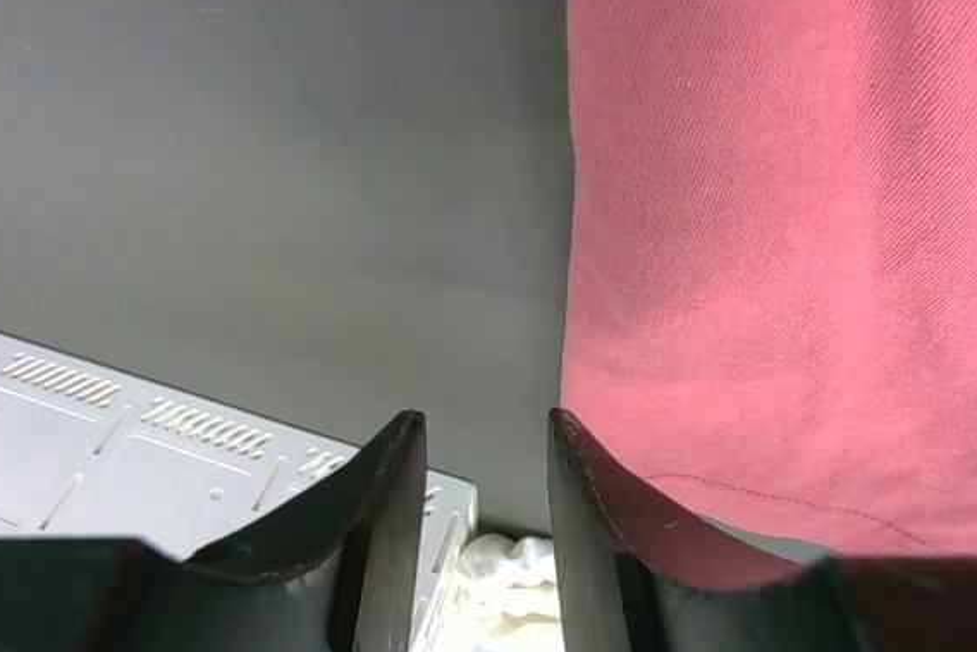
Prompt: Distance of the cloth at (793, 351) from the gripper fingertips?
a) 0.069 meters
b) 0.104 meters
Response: a

